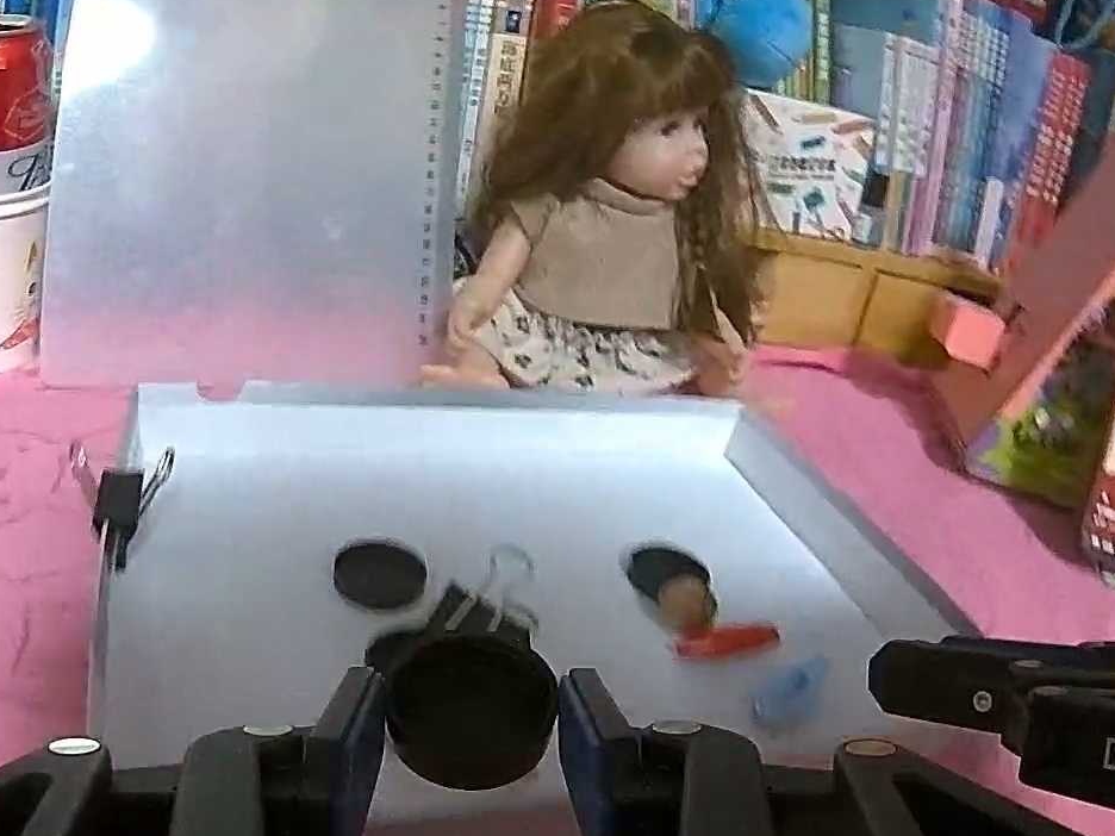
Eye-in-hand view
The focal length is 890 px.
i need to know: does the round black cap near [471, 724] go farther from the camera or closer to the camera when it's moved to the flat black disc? Farther
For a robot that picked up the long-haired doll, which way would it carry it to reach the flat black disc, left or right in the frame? Left
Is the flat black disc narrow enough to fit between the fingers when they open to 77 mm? Yes
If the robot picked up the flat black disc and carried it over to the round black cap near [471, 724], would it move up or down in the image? Down
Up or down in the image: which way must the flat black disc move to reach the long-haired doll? Up
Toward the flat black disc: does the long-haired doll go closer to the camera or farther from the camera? Closer
